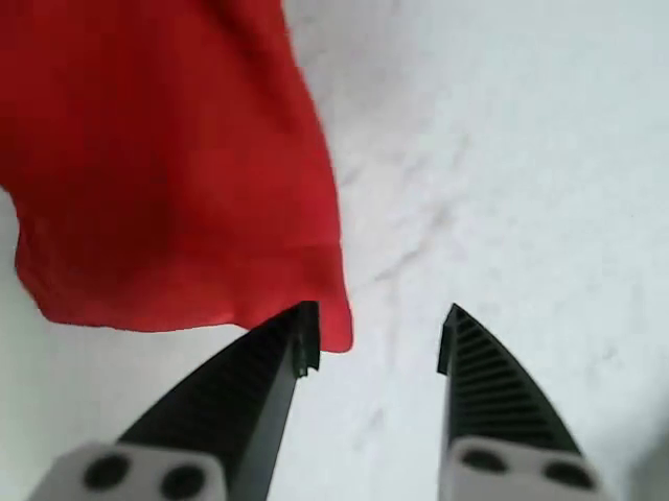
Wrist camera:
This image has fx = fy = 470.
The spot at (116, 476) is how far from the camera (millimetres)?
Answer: I'd say 70 mm.
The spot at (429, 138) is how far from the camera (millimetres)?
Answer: I'd say 187 mm.
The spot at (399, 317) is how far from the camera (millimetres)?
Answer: I'd say 202 mm.
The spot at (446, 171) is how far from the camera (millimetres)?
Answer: I'd say 191 mm.
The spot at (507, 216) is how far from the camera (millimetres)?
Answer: I'd say 196 mm.
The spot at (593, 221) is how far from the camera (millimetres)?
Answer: I'd say 199 mm.
